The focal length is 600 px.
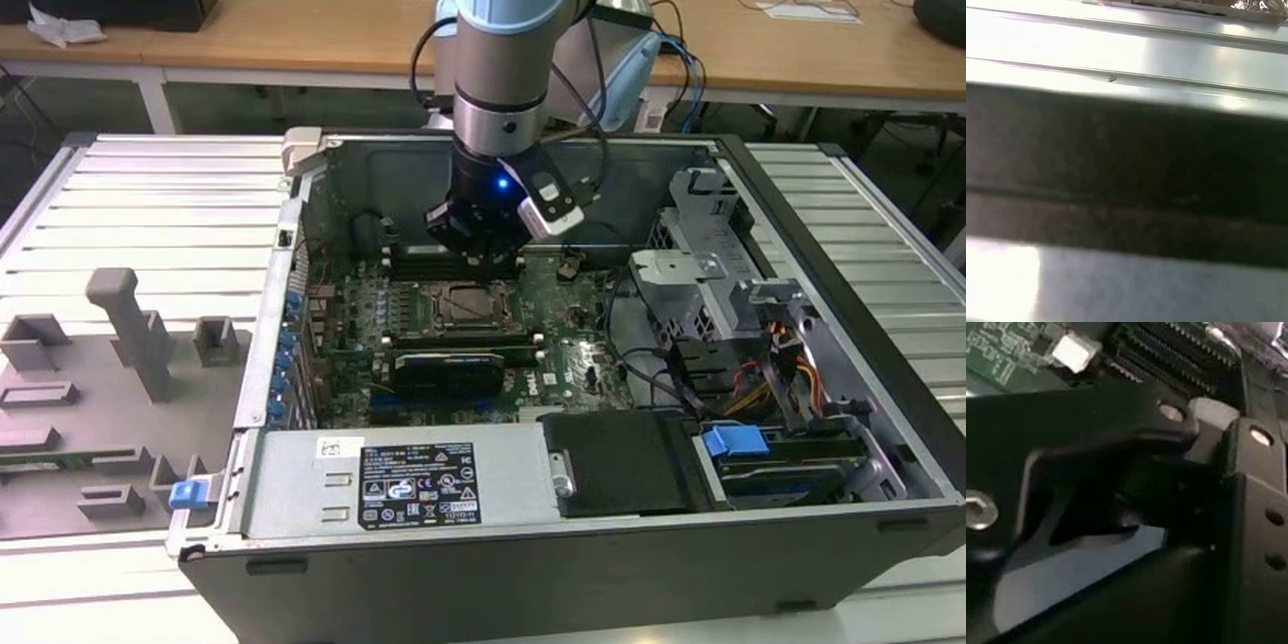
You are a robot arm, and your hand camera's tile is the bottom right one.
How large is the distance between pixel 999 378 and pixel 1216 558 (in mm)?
109

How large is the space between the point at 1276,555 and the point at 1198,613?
1.4 centimetres

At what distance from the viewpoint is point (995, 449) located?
85mm

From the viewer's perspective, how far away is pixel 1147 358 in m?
0.15

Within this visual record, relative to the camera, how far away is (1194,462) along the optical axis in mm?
110

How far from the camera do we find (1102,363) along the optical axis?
0.16m

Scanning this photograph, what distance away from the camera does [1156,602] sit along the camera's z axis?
0.08 m

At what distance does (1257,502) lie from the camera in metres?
0.09

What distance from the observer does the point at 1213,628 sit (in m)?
0.07

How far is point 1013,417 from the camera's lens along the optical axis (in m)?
0.09

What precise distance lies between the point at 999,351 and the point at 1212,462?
8.2 cm

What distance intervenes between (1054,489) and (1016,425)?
12 millimetres

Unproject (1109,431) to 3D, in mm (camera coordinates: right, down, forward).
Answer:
(-3, -9, 99)

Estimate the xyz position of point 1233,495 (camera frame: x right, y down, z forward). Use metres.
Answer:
(0.017, 0.002, 0.094)

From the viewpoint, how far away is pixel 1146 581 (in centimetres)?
8.0

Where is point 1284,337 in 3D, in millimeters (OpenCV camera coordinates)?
(40, -37, 148)
